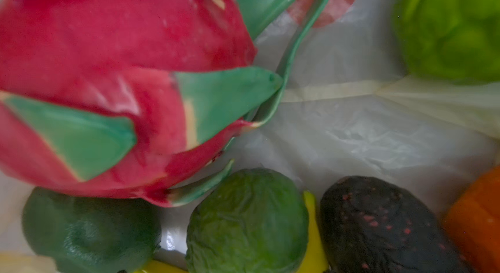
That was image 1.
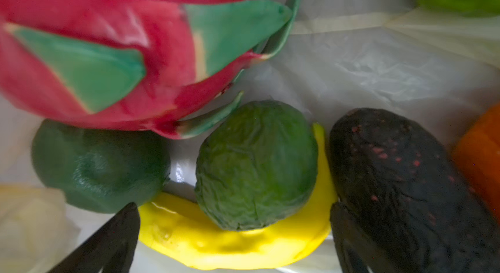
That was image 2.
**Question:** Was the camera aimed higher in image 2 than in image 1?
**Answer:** No.

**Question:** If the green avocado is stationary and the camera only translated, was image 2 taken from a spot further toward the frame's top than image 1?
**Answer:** No.

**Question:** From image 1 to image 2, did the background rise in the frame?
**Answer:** Yes.

